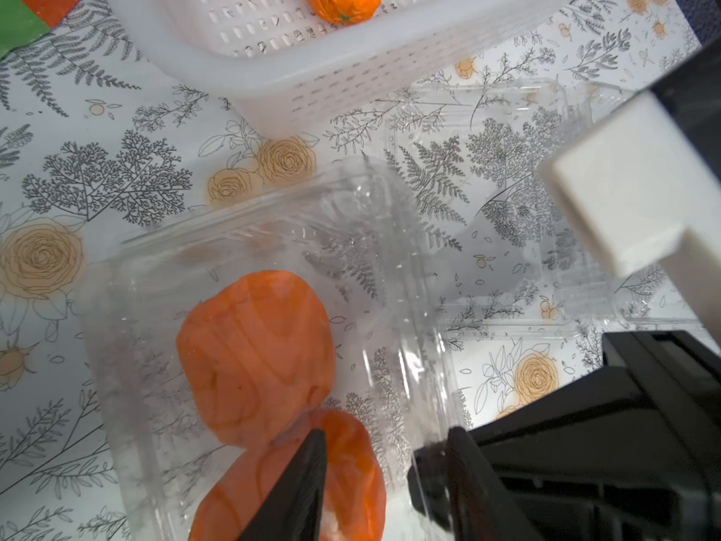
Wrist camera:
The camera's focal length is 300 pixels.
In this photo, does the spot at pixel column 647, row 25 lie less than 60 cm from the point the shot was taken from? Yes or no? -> Yes.
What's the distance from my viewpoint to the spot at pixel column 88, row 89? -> Roughly 20.2 cm.
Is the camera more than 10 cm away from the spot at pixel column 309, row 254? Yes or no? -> Yes.
